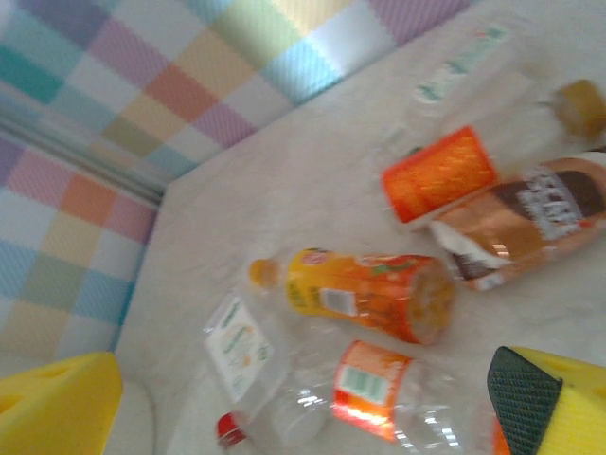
If the image is given a quarter turn clockwise, would the white label seen at (239,346) end up above or below the orange-yellow bottle seen at (369,289)?
Options: below | above
above
Scanning this image left to right, as in English, would you reach the orange container seen at (440,172) after or before the centre?
Options: after | before
after
Sorting the orange-yellow bottle seen at (369,289) and the white label seen at (239,346) by pixel x in descending order, which comes first, the orange-yellow bottle seen at (369,289) or the white label seen at (239,346)?
Options: the orange-yellow bottle | the white label
the orange-yellow bottle
